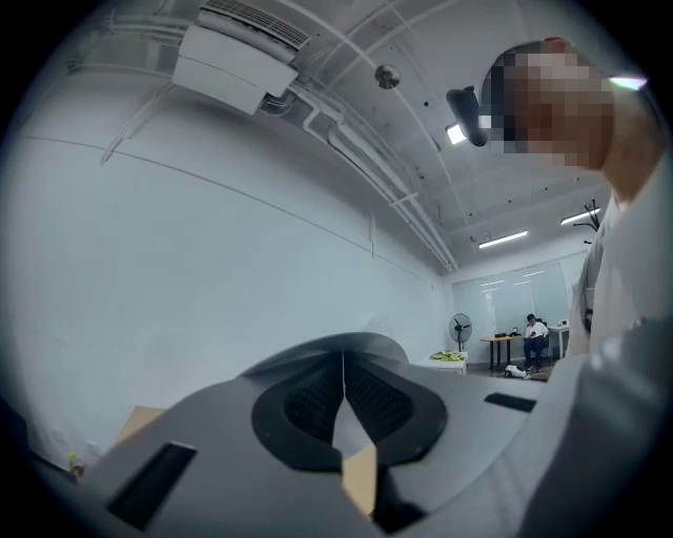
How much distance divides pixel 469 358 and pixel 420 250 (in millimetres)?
3352

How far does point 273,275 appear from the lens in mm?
1049

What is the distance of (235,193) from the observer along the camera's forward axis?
95.5 centimetres

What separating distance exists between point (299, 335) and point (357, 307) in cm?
67.7

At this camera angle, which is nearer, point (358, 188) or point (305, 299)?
point (305, 299)

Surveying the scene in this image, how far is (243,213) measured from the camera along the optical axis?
0.981m

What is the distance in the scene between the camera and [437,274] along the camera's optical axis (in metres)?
4.236

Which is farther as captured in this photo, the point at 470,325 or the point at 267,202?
the point at 470,325

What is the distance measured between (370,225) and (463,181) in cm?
235.8

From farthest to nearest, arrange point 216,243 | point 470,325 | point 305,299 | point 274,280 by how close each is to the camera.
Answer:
1. point 470,325
2. point 305,299
3. point 274,280
4. point 216,243

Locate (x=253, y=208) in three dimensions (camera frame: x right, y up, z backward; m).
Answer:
(-0.627, 0.464, -1.043)

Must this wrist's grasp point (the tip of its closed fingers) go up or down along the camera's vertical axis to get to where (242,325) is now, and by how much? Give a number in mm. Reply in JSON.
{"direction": "down", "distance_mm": 269}

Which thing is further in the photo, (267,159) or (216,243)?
(267,159)

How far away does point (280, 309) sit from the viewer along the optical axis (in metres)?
1.023

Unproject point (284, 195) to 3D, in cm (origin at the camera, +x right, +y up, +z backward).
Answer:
(-47.3, 65.5, -125.9)

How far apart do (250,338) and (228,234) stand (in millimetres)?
670

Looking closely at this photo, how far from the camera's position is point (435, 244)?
2890 mm

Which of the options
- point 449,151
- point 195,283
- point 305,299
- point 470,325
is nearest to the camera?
point 195,283

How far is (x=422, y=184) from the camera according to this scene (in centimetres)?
274.9

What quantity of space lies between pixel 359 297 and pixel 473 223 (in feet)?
13.344

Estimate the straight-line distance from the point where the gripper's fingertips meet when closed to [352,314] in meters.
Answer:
1.422

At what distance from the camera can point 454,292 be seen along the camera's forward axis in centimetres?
415.9

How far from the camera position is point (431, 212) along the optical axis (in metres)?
2.945

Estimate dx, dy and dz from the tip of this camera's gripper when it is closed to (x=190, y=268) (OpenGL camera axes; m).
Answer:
(-0.835, 0.069, -0.586)

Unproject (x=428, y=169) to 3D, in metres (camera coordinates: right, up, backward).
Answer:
(1.667, 1.900, -2.430)

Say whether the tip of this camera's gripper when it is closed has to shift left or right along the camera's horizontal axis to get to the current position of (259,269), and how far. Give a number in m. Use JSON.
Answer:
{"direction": "left", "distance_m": 0.537}

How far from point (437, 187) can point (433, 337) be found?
3197 millimetres
